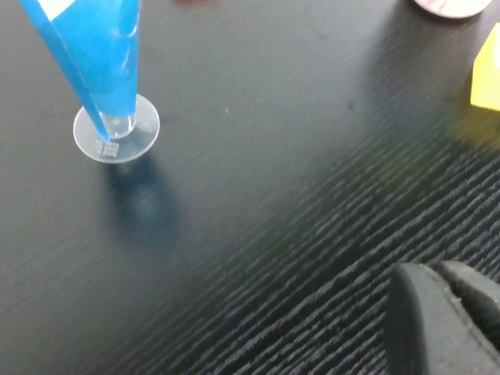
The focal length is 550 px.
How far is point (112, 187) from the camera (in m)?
0.31
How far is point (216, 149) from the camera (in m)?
0.32
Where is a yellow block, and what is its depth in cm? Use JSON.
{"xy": [490, 75], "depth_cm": 32.0}
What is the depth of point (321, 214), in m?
0.30
